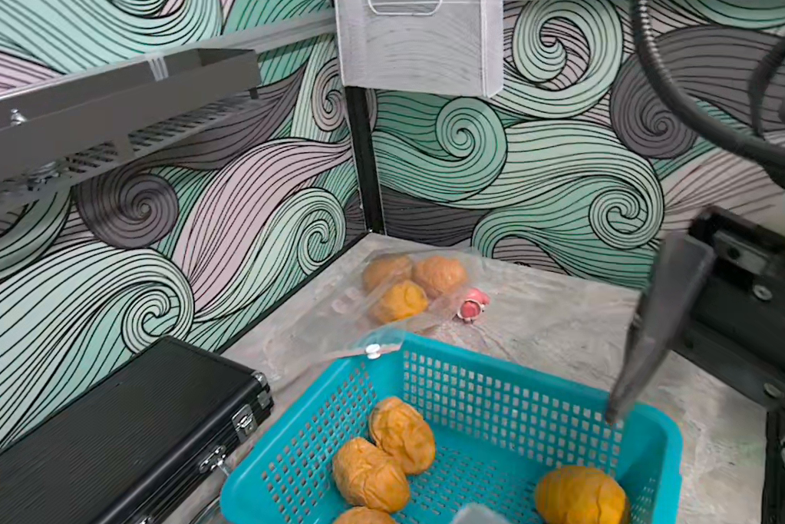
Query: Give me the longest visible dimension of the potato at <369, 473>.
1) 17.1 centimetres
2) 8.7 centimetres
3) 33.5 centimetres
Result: 2
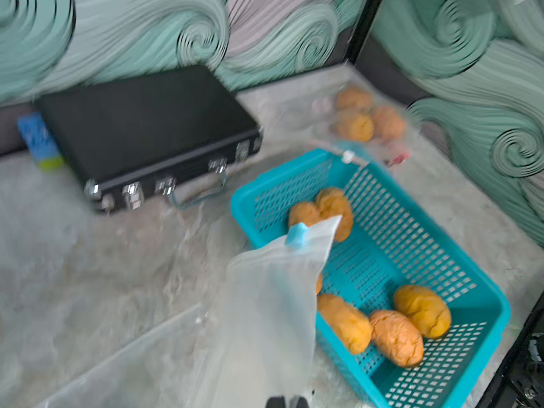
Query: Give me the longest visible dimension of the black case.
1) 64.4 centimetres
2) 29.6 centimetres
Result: 2
